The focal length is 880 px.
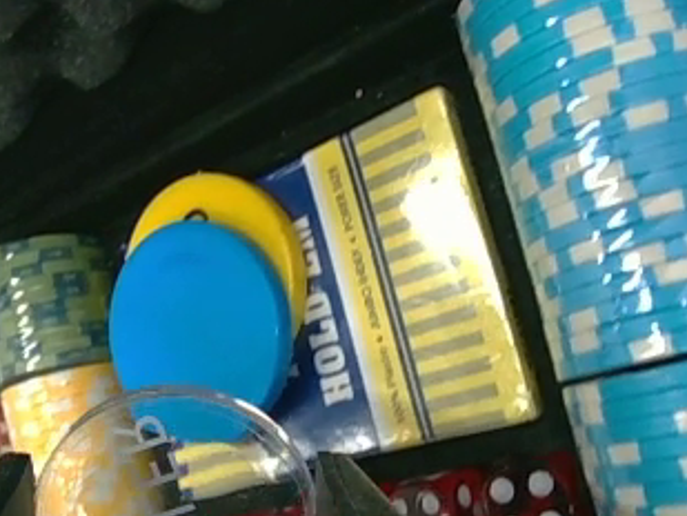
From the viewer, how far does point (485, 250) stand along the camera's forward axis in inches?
6.68

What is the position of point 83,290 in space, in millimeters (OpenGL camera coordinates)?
(-65, -8, -214)

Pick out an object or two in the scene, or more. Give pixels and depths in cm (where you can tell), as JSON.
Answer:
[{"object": "clear dealer button", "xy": [172, 510]}, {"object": "yellow disc", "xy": [216, 203], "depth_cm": 19.4}, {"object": "blue disc", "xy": [201, 321], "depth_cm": 19.0}, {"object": "card box", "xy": [423, 265], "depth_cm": 17.6}]

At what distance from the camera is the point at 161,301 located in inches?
7.71

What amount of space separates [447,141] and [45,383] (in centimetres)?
11.1

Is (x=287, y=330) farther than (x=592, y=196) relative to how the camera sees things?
Yes

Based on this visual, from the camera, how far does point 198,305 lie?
19.0 centimetres

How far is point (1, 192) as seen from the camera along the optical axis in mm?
220

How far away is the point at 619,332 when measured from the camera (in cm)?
13.9

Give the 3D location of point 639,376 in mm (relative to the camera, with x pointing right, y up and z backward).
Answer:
(44, -18, -137)

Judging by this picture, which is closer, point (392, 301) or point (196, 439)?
point (196, 439)

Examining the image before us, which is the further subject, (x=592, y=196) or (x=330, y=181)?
(x=330, y=181)

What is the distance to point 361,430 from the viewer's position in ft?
0.59

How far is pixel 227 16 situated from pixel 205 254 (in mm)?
49

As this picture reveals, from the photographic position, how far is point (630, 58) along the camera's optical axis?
0.14 metres

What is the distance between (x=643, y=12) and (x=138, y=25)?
0.327 ft

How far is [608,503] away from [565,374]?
22mm

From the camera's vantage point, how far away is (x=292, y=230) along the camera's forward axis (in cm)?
18.8
